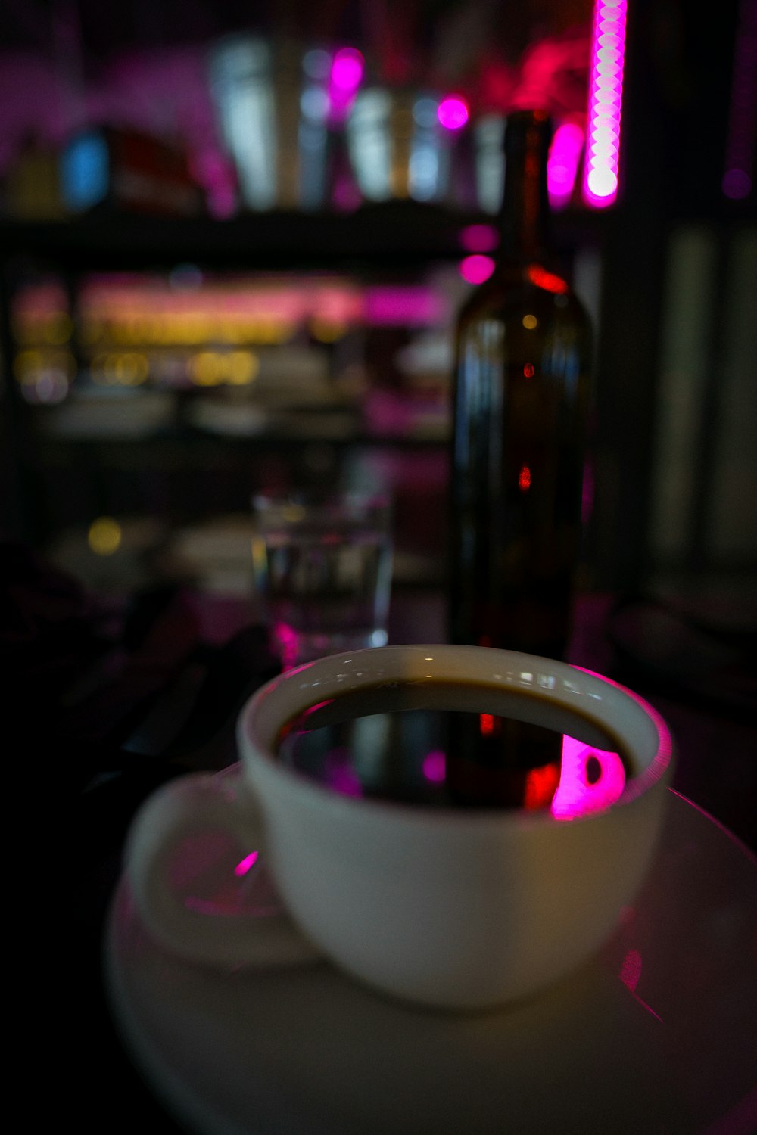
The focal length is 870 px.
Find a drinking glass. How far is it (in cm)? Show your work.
Position in the image: (322, 572)
Opposite edges: (320, 495), (325, 654)
Size in pixels = sqrt((325 - 320)**2 + (654 - 495)**2) = 159 px
Actual size ~ 8.2 cm
Depth = focal length * actual size / size in pixels = 870 * 8.2 / 159 = 44.9 cm
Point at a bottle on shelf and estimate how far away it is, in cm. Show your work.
Position in the image: (521, 424)
Opposite edges: (512, 647), (530, 111)
Size in pixels = sqrt((530 - 512)**2 + (647 - 111)**2) = 536 px
Actual size ~ 25.4 cm
Depth = focal length * actual size / size in pixels = 870 * 25.4 / 536 = 41.2 cm
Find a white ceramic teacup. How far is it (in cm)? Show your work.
Position in the image: (413, 855)
Opposite edges: (127, 869), (658, 814)
Size in pixels = sqrt((658 - 127)**2 + (869 - 814)**2) = 534 px
Actual size ~ 11.5 cm
Depth = focal length * actual size / size in pixels = 870 * 11.5 / 534 = 18.7 cm
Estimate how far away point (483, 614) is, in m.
0.42
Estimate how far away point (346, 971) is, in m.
0.19
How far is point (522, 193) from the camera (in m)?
0.39
